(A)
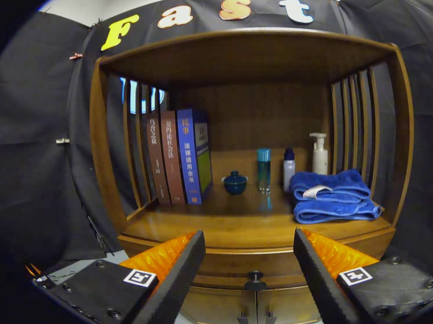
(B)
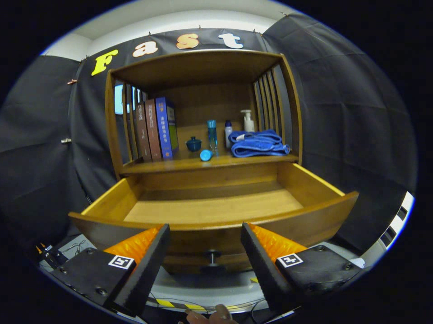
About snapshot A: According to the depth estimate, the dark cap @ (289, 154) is 19.3 inches from the camera.
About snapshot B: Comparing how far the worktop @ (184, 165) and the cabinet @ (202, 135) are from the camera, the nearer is the worktop.
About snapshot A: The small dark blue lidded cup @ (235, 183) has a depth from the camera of 19.5 inches.
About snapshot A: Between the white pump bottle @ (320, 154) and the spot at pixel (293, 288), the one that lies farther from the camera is the white pump bottle @ (320, 154).
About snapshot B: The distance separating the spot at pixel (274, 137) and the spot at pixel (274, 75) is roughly 13.1 inches.
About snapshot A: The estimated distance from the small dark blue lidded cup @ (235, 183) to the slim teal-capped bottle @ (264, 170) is 3.6 inches.
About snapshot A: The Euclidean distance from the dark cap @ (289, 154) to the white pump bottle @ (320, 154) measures 3.7 inches.
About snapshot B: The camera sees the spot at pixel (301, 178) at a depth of 13.7 inches.
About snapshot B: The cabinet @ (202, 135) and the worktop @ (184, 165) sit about 12.7 inches from each other.
